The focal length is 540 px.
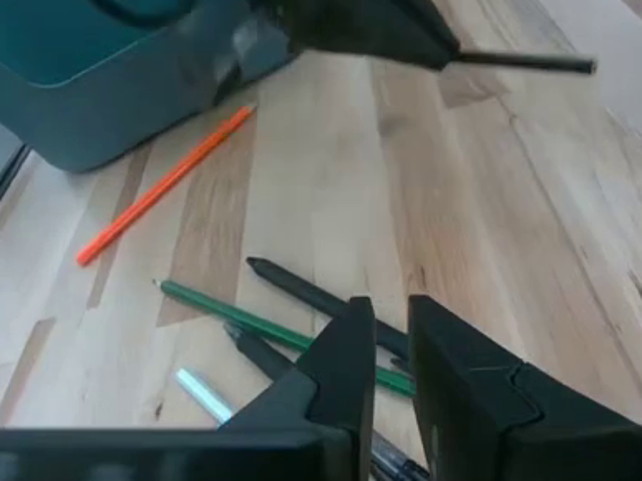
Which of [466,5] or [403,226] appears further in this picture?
[466,5]

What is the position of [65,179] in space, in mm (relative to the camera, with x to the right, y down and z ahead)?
(-206, -49, 438)

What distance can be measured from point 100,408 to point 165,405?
0.037 m

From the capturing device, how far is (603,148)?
0.875ft

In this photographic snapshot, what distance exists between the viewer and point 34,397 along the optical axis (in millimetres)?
286

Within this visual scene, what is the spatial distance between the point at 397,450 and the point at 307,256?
11.6cm

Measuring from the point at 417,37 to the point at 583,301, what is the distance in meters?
0.140

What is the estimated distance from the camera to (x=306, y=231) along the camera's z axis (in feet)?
0.987

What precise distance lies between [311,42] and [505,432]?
244 mm

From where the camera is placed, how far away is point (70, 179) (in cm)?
43.5

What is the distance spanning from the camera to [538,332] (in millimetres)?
214

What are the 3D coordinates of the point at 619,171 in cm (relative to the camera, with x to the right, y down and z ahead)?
(14.4, -3.3, 25.3)

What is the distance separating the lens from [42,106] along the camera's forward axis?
373 millimetres

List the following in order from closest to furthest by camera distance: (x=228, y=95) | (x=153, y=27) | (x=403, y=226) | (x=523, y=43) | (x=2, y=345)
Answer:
(x=403, y=226) < (x=2, y=345) < (x=523, y=43) < (x=228, y=95) < (x=153, y=27)

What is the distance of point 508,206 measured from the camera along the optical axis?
263mm

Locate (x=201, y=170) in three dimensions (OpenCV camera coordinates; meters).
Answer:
(-0.084, -0.050, 0.380)

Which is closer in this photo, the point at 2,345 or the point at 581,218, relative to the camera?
the point at 581,218

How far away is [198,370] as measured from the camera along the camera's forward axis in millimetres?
261

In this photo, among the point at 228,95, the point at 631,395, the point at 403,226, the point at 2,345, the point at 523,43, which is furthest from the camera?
the point at 228,95

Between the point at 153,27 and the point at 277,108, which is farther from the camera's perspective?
the point at 153,27

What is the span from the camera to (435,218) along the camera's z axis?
27.5 cm

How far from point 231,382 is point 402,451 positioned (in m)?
0.087

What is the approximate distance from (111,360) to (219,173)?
0.468ft
